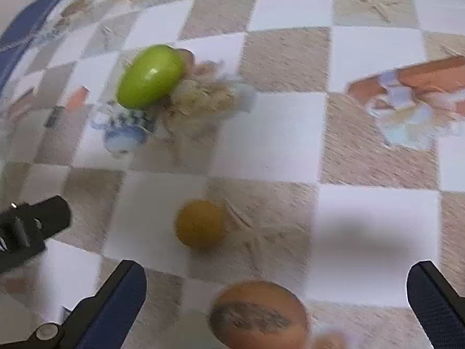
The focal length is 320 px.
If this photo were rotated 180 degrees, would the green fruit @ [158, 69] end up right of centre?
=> yes
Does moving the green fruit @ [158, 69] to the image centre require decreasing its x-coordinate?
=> no
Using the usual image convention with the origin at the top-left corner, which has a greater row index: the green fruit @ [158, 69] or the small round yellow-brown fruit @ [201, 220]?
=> the small round yellow-brown fruit
